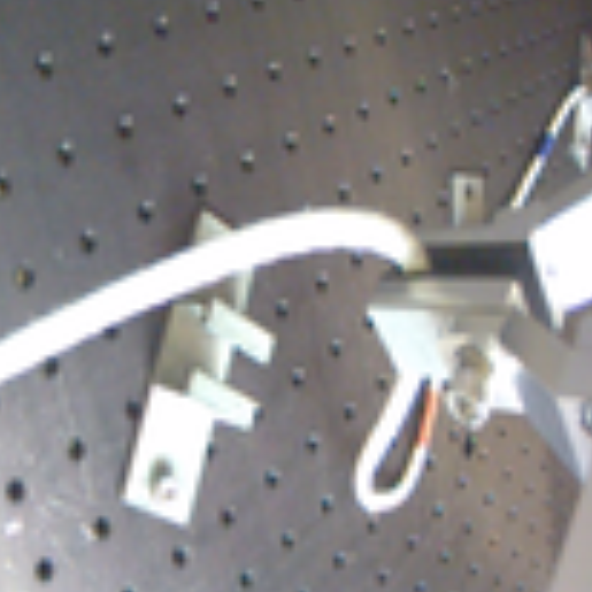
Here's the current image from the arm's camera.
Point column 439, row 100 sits 0.33 m from the camera.
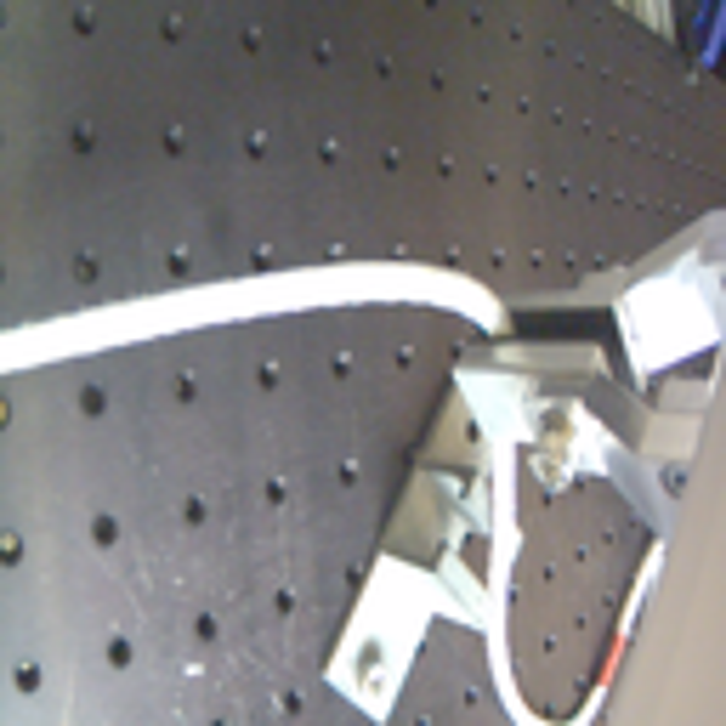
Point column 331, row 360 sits 0.18 m from the camera.
